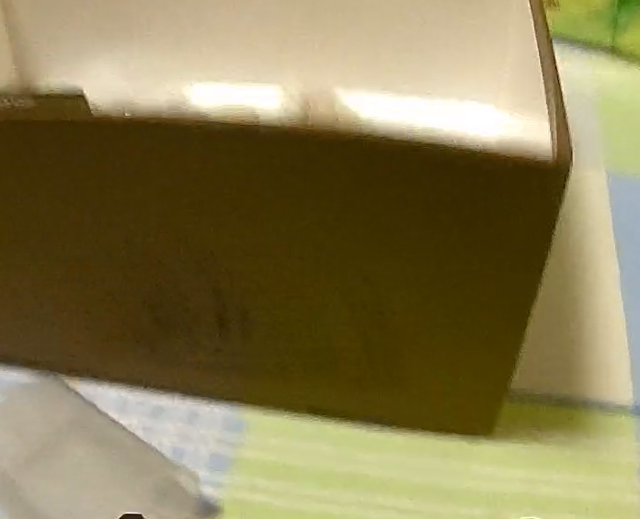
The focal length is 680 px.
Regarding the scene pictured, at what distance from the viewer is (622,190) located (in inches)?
13.95

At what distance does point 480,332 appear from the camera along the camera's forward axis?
20.3 cm

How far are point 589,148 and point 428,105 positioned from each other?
0.101 metres

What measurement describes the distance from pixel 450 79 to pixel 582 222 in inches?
5.04

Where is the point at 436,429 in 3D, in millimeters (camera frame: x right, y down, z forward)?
(42, 60, 238)

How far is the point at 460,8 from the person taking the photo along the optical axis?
0.380 m

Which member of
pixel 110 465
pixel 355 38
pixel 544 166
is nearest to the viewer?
pixel 544 166

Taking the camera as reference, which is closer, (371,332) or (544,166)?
(544,166)

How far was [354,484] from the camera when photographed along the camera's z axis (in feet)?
0.731

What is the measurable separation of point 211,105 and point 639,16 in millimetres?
329

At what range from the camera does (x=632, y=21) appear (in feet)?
1.559

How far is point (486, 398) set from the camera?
0.222 metres

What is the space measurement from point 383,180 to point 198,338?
92 millimetres

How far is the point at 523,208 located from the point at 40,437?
17.4cm

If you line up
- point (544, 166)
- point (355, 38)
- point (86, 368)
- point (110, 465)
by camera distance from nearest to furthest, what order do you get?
1. point (544, 166)
2. point (110, 465)
3. point (86, 368)
4. point (355, 38)

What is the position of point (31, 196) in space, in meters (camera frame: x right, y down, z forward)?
(-0.090, -0.022, 0.203)

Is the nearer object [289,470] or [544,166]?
[544,166]

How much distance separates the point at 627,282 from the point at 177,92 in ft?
0.968

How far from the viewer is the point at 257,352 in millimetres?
229

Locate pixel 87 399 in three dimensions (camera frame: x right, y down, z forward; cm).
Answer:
(-9.1, 5.2, 25.3)

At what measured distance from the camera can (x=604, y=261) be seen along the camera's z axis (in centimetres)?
30.9

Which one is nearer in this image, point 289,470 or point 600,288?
point 289,470

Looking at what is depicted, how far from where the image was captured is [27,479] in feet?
0.695
